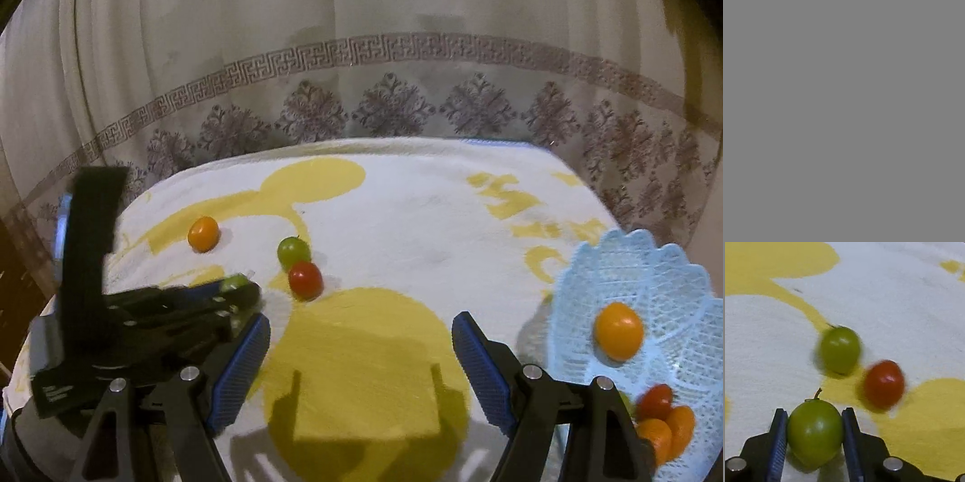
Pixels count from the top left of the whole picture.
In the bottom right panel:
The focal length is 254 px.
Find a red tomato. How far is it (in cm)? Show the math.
Location: (883, 383)
Edge pixels: (862, 398), (903, 374)
Size in the image = sqrt((903 - 862)**2 + (398 - 374)**2) = 48 px
True size ~ 2.8 cm
Depth = focal length * true size / size in the image = 254 * 2.8 / 48 = 14.8 cm
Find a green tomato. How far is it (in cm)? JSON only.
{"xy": [815, 437], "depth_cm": 11.0}
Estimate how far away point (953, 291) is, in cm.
24.6
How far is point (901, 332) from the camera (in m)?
0.198
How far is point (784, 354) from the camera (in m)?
0.170
